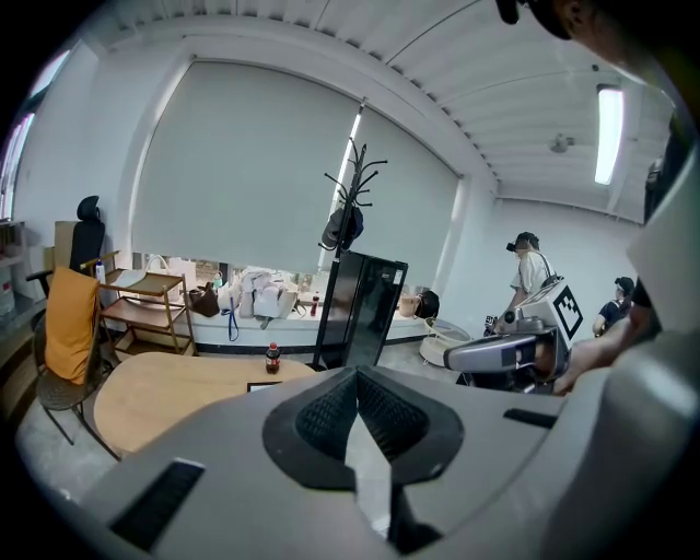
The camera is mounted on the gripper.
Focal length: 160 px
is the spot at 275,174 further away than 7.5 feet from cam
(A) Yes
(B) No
(B) No
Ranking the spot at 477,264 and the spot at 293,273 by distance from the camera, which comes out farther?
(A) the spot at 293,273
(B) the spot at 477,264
(B) the spot at 477,264
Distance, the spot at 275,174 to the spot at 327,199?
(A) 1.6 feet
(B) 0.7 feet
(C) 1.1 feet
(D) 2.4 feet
(A) 1.6 feet
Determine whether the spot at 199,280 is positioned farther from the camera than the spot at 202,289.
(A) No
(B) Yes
(B) Yes
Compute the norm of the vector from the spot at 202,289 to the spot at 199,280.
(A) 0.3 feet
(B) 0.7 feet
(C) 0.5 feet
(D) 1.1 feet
(D) 1.1 feet
